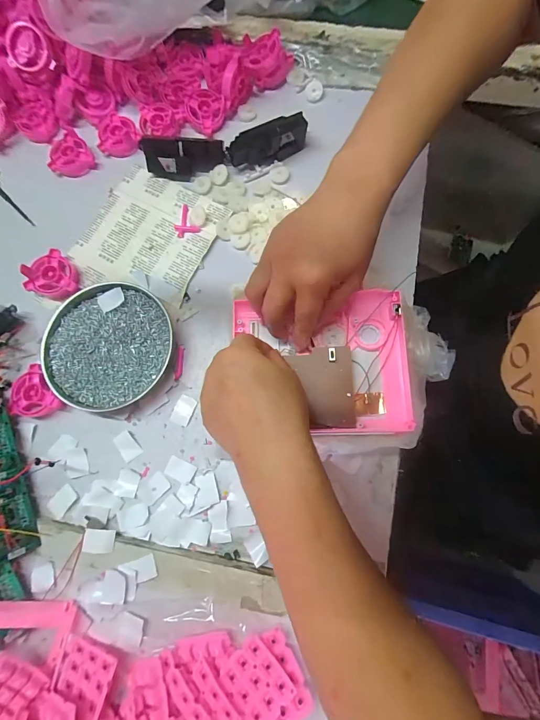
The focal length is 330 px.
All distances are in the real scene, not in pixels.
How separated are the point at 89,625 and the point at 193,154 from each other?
1.636 ft

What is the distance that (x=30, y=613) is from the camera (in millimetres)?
287

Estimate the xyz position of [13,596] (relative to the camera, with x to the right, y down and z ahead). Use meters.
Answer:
(-0.230, 0.212, 0.298)

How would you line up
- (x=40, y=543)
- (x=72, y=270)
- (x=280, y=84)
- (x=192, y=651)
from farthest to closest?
(x=280, y=84) > (x=72, y=270) > (x=40, y=543) > (x=192, y=651)

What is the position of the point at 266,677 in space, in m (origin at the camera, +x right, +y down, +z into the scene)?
(-0.003, 0.252, 0.263)

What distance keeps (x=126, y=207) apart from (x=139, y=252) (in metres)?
0.064

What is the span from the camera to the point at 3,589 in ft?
0.976

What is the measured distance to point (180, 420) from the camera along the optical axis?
0.349m

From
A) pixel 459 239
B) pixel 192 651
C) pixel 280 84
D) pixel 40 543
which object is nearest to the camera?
pixel 192 651

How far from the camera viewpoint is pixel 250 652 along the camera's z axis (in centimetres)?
27.3

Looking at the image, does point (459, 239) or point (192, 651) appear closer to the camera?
point (192, 651)

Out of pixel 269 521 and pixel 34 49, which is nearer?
pixel 269 521

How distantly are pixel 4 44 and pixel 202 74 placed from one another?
238 mm

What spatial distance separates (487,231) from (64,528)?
41.47 inches

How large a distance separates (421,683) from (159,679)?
21.4 cm

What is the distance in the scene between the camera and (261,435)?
0.213 m

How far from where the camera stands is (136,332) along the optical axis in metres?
0.357

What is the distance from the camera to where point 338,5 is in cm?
44.9

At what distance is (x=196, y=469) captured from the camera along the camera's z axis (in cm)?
33.5

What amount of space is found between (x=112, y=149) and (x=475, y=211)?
33.43 inches

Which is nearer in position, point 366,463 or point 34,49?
point 366,463

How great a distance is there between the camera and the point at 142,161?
41.6 centimetres

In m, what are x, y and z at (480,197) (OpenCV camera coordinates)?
(0.525, -0.406, 0.827)
